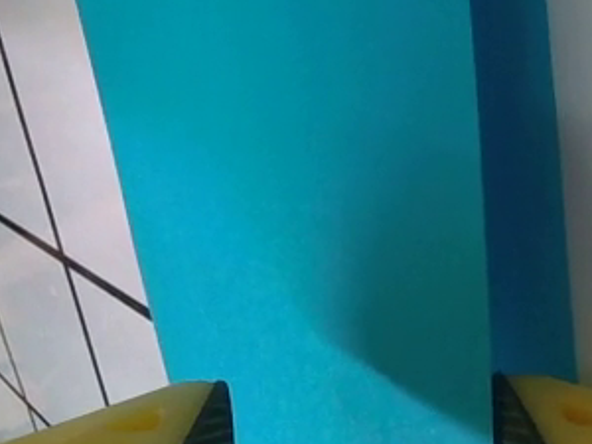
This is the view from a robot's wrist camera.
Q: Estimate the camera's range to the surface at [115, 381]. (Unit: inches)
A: 9.4 in or so.
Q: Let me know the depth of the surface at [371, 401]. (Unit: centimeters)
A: The surface at [371, 401] sits about 11.7 cm away.
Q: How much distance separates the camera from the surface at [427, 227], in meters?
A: I'd estimate 0.091 m.
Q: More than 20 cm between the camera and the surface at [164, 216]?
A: No.
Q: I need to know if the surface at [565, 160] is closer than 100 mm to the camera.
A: Yes.
